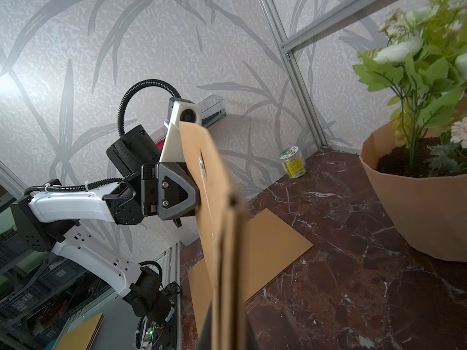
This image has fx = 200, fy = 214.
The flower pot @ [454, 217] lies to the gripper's right.
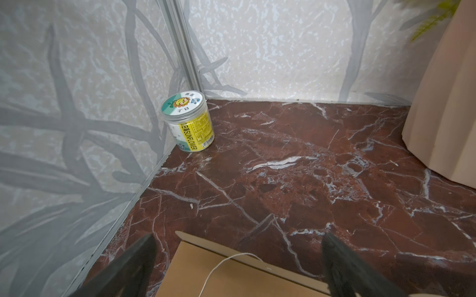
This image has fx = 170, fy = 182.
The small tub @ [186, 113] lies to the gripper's left.
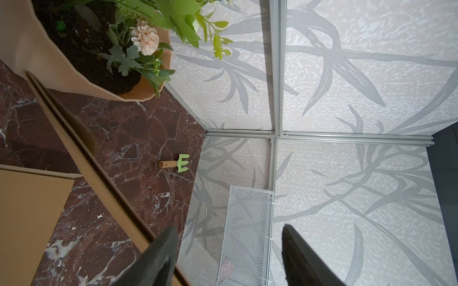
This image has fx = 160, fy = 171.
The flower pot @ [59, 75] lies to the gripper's left.
